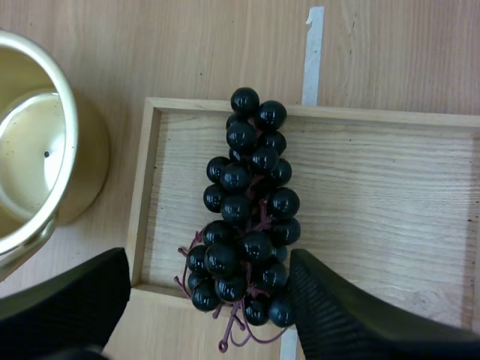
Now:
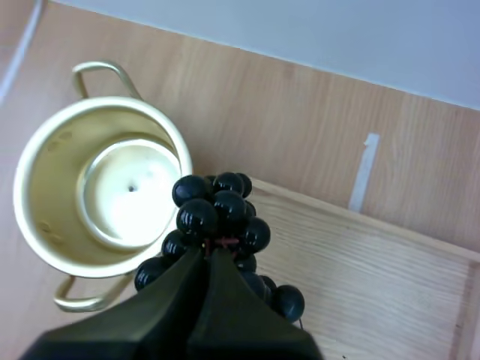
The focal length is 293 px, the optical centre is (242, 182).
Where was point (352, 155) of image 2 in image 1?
[294, 42]
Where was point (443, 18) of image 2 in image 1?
out of view
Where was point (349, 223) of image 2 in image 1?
[304, 124]
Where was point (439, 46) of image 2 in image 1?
out of view
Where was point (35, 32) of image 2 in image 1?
out of view
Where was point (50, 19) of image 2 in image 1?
out of view
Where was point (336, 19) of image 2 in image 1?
out of view
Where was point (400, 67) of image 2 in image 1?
out of view
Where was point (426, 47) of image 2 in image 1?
out of view
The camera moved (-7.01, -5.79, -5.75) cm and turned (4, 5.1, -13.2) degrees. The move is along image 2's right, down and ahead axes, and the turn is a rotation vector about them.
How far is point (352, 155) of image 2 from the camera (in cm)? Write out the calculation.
Match in image 1: (294, 42)
Lens distortion: small
Corrected for the turn = (294, 42) rotated by (-4, -5.1, 13.2) degrees = (293, 80)
Parallax in y = 80 - 155 = -75 px
Pixels from centre = 80 - 182 = -102 px
Depth = (focal length × move down - pixels from centre × move ahead) / parallax = (293 × (-5.79) - (-102) × (-5.75)) / (-75) = (-1696.47 - 586.5) / (-75) = -2282.97 / (-75) = 30.4 cm
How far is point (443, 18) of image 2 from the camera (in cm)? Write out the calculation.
Match in image 1: out of view, so can't triangulate
Estimated depth ≈ 23.2 cm
